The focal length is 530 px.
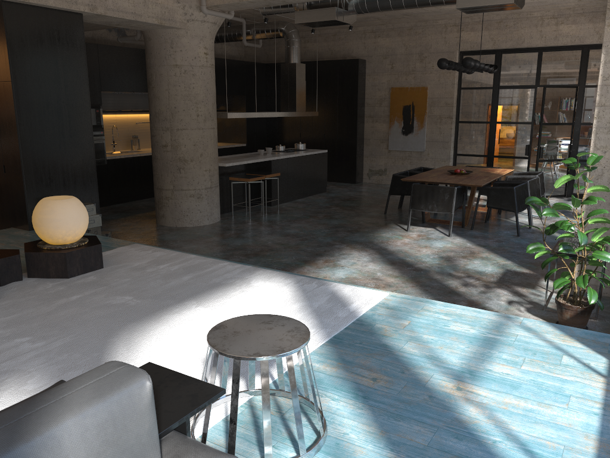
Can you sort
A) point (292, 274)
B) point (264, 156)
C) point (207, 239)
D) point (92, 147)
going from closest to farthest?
point (292, 274) → point (92, 147) → point (207, 239) → point (264, 156)

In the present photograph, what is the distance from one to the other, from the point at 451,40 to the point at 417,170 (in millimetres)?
3600

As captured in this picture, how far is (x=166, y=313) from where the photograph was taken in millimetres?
3758

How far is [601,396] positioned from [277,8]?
7.10 meters

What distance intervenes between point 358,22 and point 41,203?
964cm

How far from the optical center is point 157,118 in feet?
27.1

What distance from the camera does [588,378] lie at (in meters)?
2.89

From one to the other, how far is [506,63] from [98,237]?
9.48m

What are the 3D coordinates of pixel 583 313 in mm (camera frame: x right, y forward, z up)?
(2365, 4486, -716)

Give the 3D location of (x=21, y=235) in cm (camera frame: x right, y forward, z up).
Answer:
(-325, 606, -8)

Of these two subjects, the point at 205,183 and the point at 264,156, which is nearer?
the point at 205,183

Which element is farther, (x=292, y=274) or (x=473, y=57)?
(x=473, y=57)

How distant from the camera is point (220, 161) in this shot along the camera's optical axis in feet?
30.9

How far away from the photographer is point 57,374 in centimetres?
290

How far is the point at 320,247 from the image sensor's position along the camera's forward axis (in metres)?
7.30

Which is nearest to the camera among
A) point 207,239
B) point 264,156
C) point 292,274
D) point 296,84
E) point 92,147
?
point 292,274

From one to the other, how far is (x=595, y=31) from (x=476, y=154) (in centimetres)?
334

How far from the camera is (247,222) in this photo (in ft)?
29.1

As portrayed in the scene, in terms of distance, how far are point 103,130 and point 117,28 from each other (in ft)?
8.72

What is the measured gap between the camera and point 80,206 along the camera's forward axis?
15.4 ft

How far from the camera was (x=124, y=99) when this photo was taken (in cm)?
1157

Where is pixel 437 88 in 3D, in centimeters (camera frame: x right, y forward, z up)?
(306, 1220, 324)

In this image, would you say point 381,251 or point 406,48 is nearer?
point 381,251
